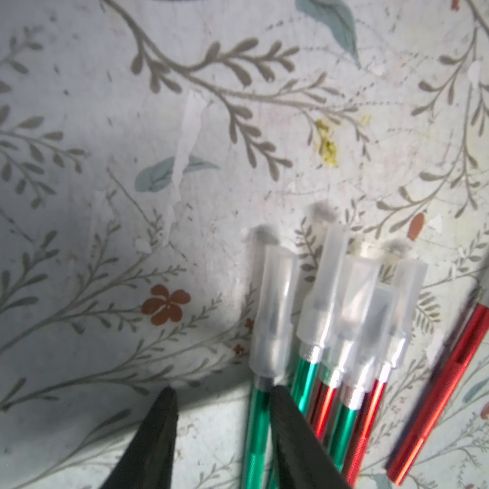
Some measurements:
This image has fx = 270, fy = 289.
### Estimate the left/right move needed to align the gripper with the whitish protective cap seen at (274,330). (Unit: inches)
0.7 in right, approximately.

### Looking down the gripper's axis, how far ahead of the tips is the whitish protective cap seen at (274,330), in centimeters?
Something like 1.0 cm.

